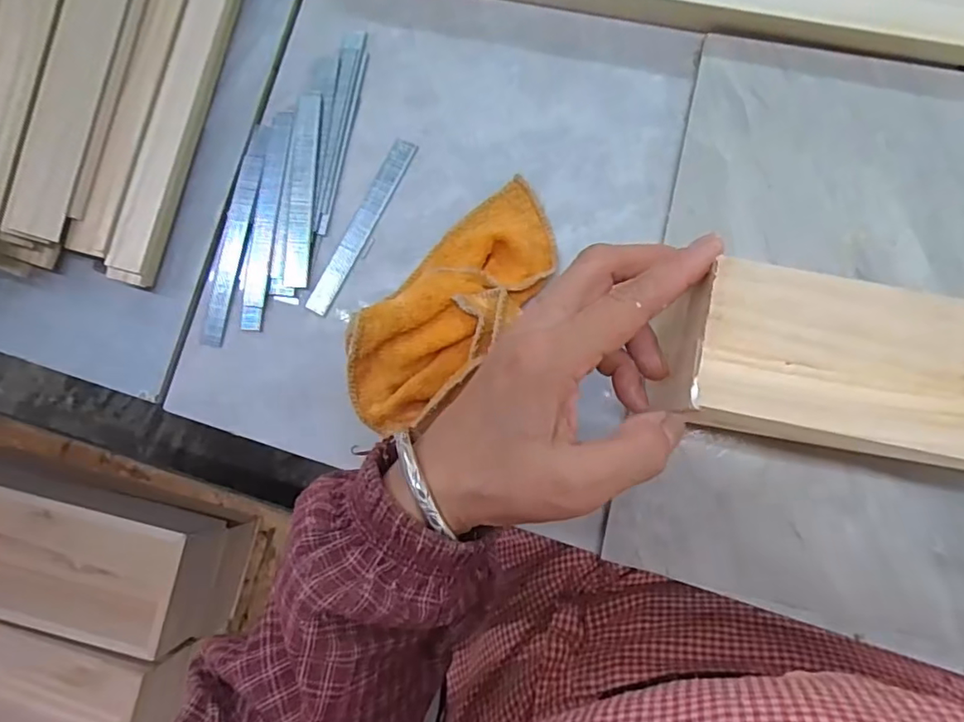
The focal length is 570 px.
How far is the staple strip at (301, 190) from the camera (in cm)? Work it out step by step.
Edge pixels: (308, 92), (294, 289)
True size ≈ 11.8 cm
Apparent size = √((308 - 294)² + (289 - 92)²) = 197 px
Distance = focal length · true size / apparent size = 570 · 11.8 / 197 = 34.1 cm
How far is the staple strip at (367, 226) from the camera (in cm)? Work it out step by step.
Edge pixels: (408, 141), (314, 312)
True size ≈ 11.6 cm
Apparent size = √((408 - 314)² + (312 - 141)²) = 195 px
Distance = focal length · true size / apparent size = 570 · 11.6 / 195 = 33.9 cm
